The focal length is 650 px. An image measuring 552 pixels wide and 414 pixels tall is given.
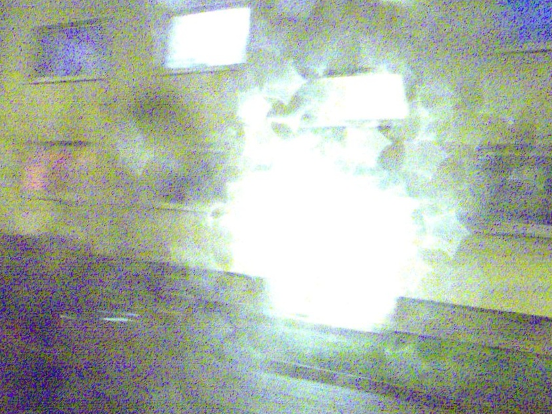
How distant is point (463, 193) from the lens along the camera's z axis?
11242 millimetres

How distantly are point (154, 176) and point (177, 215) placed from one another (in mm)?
1026

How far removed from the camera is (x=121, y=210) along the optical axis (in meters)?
12.4

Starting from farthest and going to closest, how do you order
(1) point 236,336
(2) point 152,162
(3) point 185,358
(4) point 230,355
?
(2) point 152,162 → (1) point 236,336 → (4) point 230,355 → (3) point 185,358

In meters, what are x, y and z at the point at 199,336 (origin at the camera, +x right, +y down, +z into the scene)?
(-1.11, 1.83, 9.42)

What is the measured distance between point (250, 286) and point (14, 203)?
6935mm

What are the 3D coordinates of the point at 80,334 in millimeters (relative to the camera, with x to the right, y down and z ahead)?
(-971, 609, 3116)

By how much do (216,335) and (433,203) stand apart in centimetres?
429

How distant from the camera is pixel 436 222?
11396mm

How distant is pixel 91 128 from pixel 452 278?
8.51 metres

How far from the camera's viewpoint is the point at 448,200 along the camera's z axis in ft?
37.1

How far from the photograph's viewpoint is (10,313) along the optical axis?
10.4ft

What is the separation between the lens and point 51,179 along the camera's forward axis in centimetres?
1275

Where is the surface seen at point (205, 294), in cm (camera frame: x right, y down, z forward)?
(-138, 163, 1254)

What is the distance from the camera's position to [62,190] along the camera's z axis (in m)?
12.9

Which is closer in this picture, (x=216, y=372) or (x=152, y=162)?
(x=216, y=372)

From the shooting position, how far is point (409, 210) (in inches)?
457

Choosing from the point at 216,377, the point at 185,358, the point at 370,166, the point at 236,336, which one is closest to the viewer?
the point at 216,377

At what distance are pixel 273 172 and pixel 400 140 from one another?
2.22 metres

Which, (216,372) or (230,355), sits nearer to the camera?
(216,372)

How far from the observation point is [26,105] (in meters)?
15.9

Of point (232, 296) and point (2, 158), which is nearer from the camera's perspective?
point (232, 296)

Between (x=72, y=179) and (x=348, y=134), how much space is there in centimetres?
566
